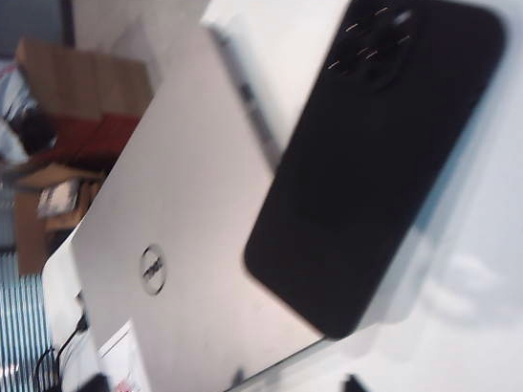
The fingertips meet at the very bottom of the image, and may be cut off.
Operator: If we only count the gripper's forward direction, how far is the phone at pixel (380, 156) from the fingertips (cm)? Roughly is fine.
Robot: 13 centimetres
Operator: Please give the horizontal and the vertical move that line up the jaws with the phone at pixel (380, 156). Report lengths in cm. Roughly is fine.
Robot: right by 6 centimetres / up by 0 centimetres
